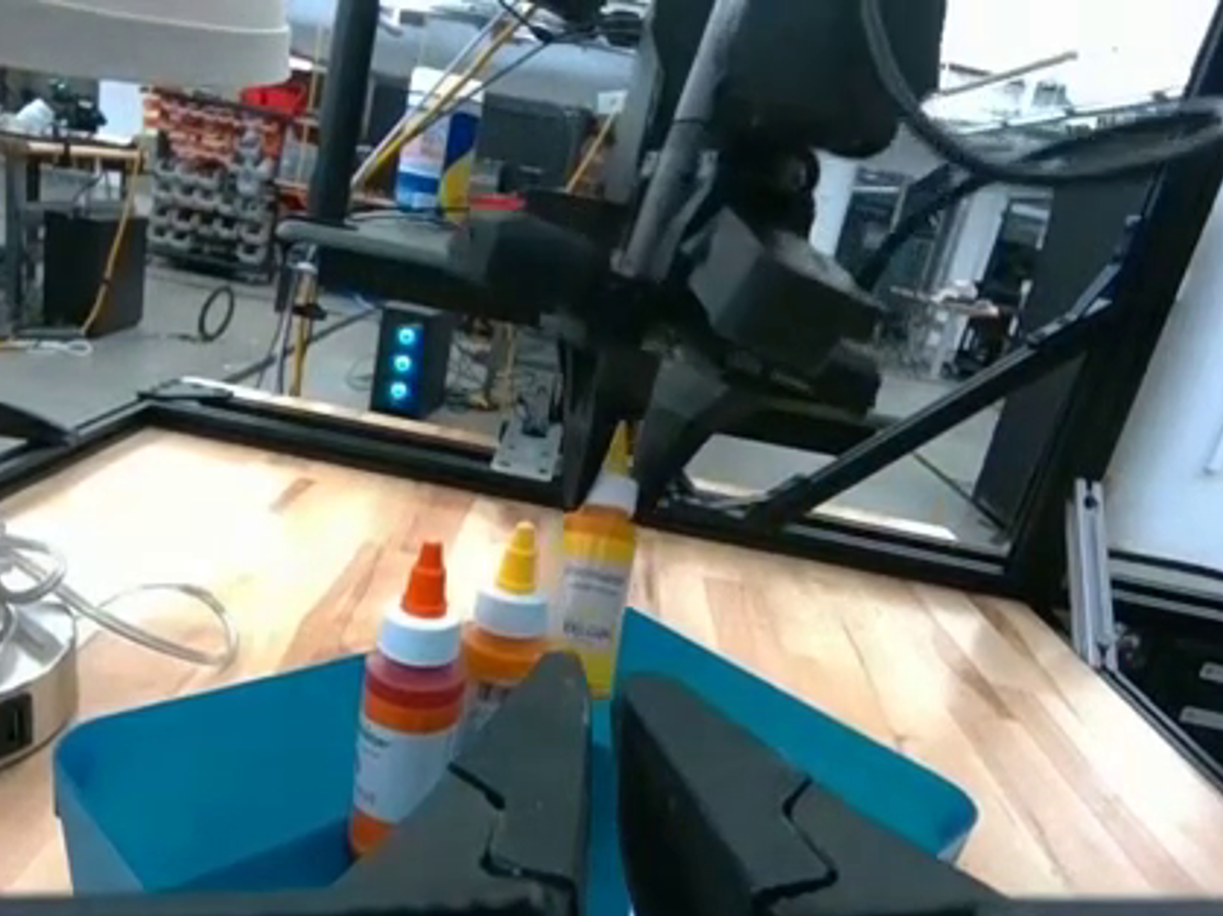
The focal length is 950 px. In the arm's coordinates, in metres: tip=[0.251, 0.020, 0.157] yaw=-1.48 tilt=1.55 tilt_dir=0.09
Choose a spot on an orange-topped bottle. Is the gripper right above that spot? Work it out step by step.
Orange-topped bottle: at (415, 675)
Where the gripper would land: below the image
Offset right in the image ≈ -0.029 m
Offset up in the image ≈ 0.188 m
Image right, in the arm's axes = (cos(yaw), sin(yaw)) = (cos(-1.48), sin(-1.48)) = (0.091, -0.996)
Image up, in the arm's axes = (-sin(yaw), cos(yaw)) = (0.996, 0.091)
Move = offset right × image right + offset up × image up = -0.029 × (0.091, -0.996) + 0.188 × (0.996, 0.091) = (0.185, 0.046) m
Target = tip + move = (0.251, 0.020) + (0.185, 0.046) = (0.436, 0.066) m
Length of the move = √(0.185² + 0.046²) = 0.191 m
Lined up (within 0.02 m)? 0.191 ≥ 0.02, so no
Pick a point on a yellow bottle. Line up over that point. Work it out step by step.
Yellow bottle: at (611, 549)
Where the gripper would land: below the image
Offset right in the image ≈ 0.041 m
Offset up in the image ≈ 0.271 m
Image right, in the arm's axes = (cos(yaw), sin(yaw)) = (cos(-1.48), sin(-1.48)) = (0.091, -0.996)
Image up, in the arm's axes = (-sin(yaw), cos(yaw)) = (0.996, 0.091)
Move = offset right × image right + offset up × image up = 0.041 × (0.091, -0.996) + 0.271 × (0.996, 0.091) = (0.274, -0.016) m
Target = tip + move = (0.251, 0.020) + (0.274, -0.016) = (0.525, 0.004) m
Length of the move = √(0.274² + (-0.016)²) = 0.274 m
Lined up before the move (within 0.02 m)? 0.274 ≥ 0.02, so no
